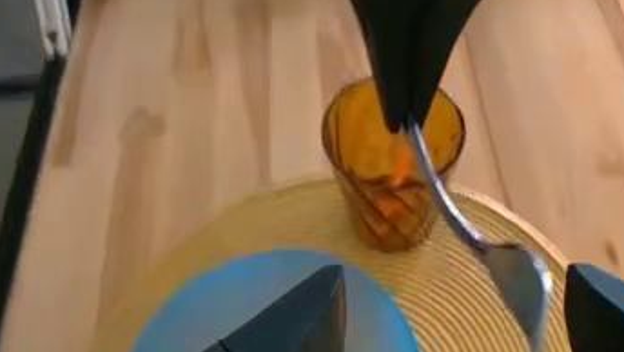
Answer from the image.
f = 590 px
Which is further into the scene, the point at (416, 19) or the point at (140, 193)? The point at (140, 193).
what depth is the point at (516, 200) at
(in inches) Roughly 17.8 inches.
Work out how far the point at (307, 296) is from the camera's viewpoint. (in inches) Roughly 3.6 inches.
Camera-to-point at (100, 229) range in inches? Roughly 19.1 inches.
